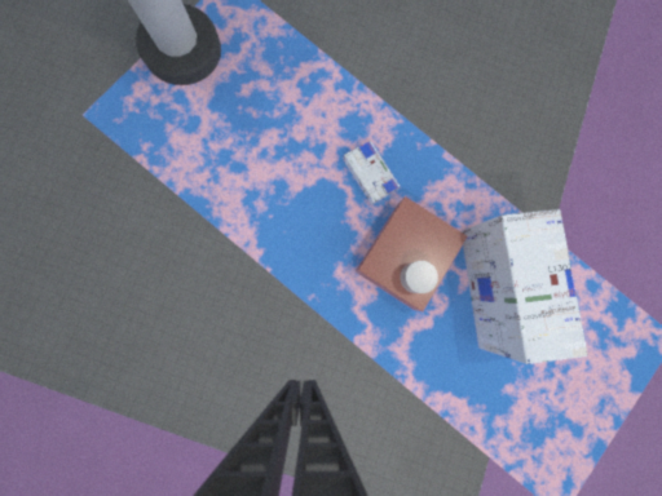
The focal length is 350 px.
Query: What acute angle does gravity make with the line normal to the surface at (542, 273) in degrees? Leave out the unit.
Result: 0
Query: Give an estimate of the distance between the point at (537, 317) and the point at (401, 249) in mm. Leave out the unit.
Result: 135
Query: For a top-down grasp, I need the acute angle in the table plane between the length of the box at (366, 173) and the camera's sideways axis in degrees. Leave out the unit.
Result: 59
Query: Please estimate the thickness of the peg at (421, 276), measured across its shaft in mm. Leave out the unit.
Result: 31
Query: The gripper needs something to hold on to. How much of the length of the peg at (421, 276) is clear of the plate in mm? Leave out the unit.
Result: 22
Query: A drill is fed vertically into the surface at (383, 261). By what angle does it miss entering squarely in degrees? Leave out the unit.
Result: 0
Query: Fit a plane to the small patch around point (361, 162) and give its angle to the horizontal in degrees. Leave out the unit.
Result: 0
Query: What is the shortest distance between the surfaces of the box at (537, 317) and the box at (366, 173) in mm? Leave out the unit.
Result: 87
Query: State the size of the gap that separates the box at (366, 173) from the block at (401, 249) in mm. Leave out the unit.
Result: 14
